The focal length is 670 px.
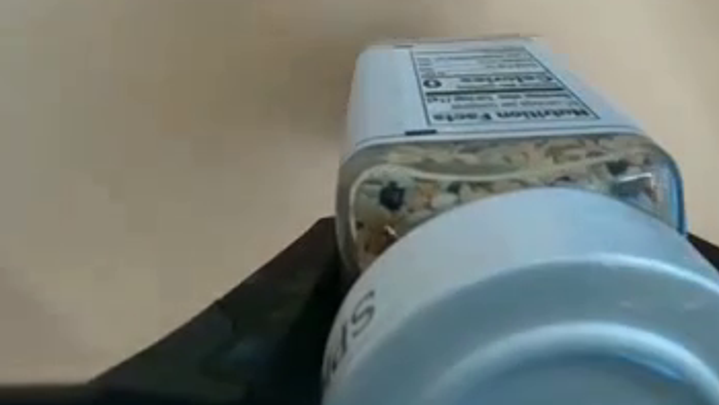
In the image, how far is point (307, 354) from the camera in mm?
78

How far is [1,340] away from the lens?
19.0 centimetres

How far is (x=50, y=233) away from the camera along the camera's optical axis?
0.183 meters

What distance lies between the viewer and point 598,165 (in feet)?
0.265

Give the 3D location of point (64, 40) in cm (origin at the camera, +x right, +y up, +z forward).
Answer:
(-7.2, 4.0, 16.8)

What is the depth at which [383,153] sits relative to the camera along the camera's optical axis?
8.3cm

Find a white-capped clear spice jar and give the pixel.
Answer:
[514, 165]

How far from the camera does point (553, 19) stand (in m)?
0.188

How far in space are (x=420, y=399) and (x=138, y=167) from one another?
5.47 inches

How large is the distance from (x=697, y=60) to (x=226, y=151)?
0.148 m

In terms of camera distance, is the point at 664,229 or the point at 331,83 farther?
the point at 331,83

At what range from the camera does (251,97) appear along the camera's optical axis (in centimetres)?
18.1

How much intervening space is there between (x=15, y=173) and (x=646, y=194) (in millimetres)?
155

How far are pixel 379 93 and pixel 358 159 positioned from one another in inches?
0.97

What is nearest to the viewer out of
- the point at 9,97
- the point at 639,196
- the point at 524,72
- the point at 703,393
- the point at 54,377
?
the point at 703,393

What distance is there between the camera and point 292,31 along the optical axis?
0.177 meters

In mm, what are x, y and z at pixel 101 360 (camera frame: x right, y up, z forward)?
(-71, -44, 197)

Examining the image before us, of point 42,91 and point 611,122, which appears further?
point 42,91
